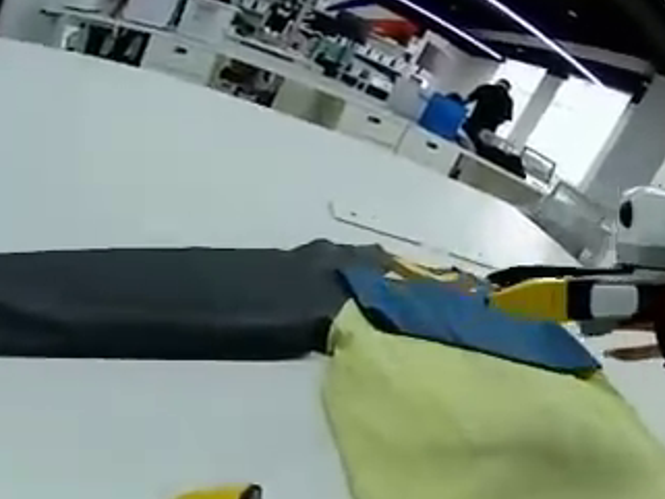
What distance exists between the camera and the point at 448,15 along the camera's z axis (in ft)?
19.171

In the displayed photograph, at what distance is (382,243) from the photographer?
53.4cm

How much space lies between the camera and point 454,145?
101.99 inches

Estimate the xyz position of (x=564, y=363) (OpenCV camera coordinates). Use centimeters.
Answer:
(24.1, 11.9, 40.0)

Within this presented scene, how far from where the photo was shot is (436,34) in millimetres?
6017

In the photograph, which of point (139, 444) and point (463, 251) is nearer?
point (139, 444)

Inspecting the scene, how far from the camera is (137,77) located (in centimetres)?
84.7

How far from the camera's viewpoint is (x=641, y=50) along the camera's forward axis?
3.567 metres

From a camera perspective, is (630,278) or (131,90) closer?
(630,278)

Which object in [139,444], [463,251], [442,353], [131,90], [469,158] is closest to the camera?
[139,444]

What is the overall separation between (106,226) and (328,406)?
9.14 inches

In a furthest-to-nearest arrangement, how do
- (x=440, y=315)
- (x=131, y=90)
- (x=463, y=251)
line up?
(x=131, y=90), (x=463, y=251), (x=440, y=315)

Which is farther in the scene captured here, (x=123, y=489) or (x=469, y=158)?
(x=469, y=158)

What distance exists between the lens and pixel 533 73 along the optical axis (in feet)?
17.851

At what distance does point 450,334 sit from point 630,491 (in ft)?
0.696

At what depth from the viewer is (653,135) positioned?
3.545m

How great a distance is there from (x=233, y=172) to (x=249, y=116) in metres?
0.379

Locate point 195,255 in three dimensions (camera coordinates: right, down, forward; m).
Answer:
(-0.111, 0.002, 0.340)

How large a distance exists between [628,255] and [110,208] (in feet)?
1.419

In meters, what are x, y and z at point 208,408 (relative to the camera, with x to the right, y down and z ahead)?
(-0.070, 0.080, 0.216)

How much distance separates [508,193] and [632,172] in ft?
6.549

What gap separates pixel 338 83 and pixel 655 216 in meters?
3.026

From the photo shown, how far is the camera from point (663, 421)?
1.251 ft
